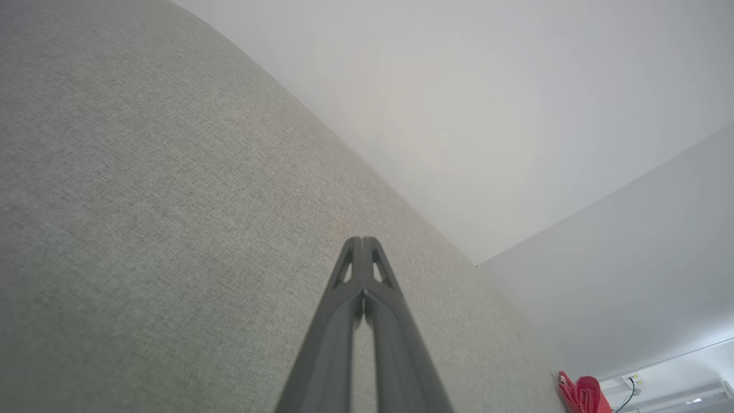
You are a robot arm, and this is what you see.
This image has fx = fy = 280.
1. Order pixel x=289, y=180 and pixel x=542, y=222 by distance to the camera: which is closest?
That would be pixel x=289, y=180.
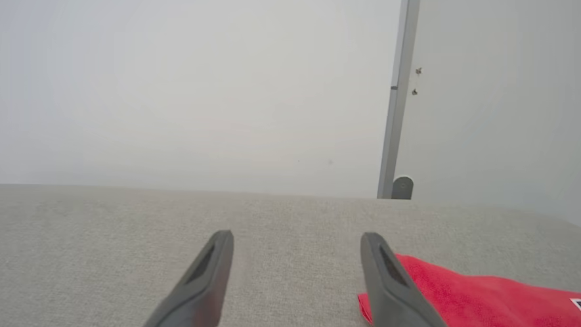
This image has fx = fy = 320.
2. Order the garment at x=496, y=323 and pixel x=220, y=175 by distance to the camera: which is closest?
That would be the garment at x=496, y=323.
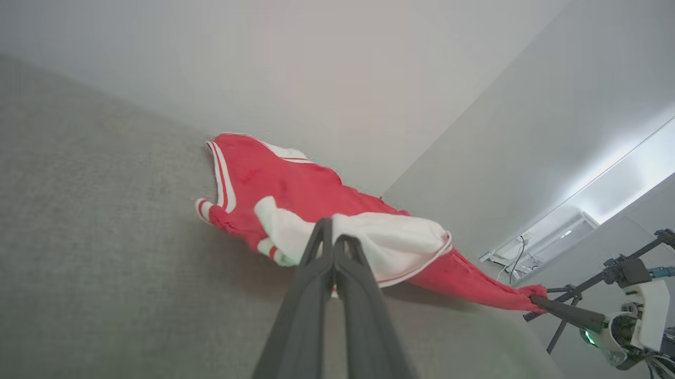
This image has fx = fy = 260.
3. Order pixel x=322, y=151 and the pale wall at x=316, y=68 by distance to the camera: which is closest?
That would be the pale wall at x=316, y=68.
